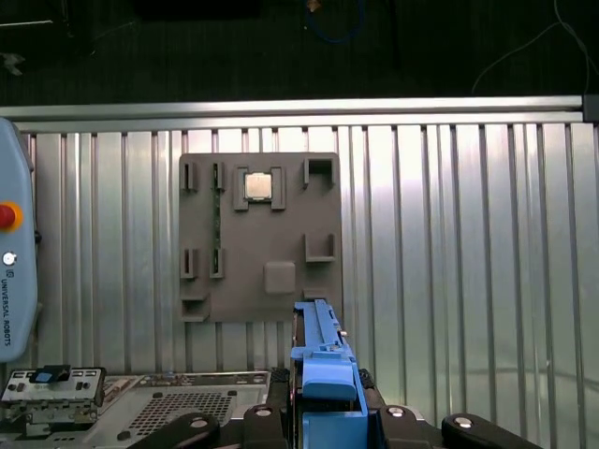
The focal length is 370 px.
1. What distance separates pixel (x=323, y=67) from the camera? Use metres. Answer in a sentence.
Pixel (x=323, y=67) lies at roughly 1.321 metres from the camera.
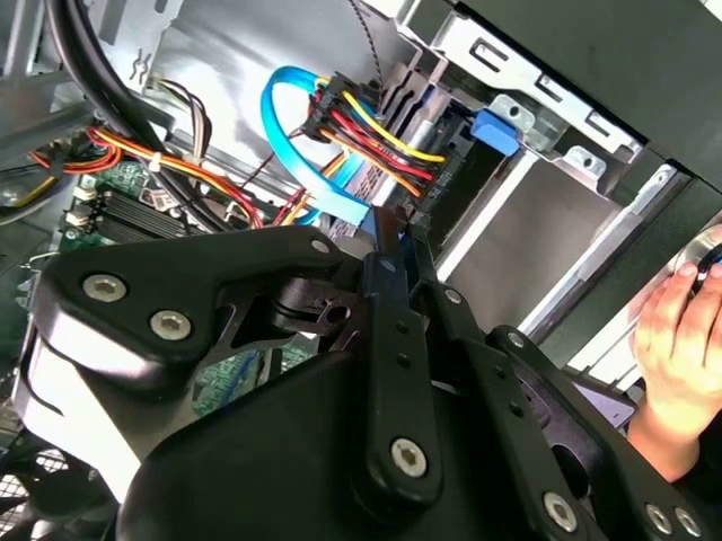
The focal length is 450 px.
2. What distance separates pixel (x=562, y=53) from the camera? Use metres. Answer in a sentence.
Pixel (x=562, y=53) lies at roughly 0.132 metres from the camera.
